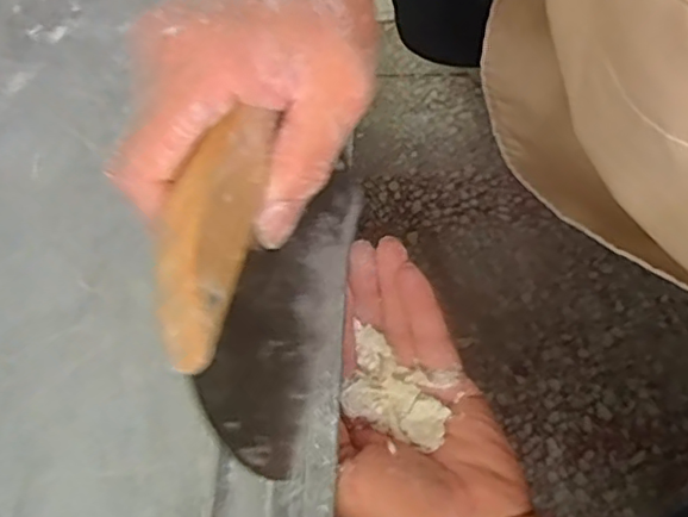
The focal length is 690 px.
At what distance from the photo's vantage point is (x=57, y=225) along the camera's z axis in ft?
1.264

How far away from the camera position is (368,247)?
347 millimetres

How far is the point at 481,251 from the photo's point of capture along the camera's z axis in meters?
0.661

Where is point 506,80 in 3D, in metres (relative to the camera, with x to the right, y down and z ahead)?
(0.096, -0.105, 0.404)

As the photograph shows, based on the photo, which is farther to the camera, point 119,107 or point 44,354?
point 119,107

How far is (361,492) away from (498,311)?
1.208ft

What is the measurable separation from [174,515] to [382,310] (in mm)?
140

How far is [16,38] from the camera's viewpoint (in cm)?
44.1

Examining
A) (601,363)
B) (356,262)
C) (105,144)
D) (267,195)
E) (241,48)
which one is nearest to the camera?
(241,48)

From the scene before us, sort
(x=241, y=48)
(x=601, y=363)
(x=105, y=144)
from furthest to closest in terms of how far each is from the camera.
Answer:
(x=601, y=363)
(x=105, y=144)
(x=241, y=48)

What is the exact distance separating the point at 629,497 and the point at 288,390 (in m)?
0.417

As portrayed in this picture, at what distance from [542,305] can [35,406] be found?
452 millimetres

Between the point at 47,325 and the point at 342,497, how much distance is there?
0.179 m

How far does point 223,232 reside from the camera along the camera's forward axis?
21.8 cm

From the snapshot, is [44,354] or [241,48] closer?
[241,48]

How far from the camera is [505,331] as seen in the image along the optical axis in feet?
2.068

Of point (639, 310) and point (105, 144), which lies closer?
point (105, 144)

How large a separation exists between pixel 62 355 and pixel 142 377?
0.045 meters

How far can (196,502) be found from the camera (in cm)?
32.1

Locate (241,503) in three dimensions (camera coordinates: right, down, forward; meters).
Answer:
(-0.048, 0.114, 0.320)

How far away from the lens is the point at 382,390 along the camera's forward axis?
0.341 metres

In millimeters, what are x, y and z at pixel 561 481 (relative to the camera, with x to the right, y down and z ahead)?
(182, 187, 573)

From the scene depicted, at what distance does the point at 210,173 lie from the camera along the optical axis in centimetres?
22.0
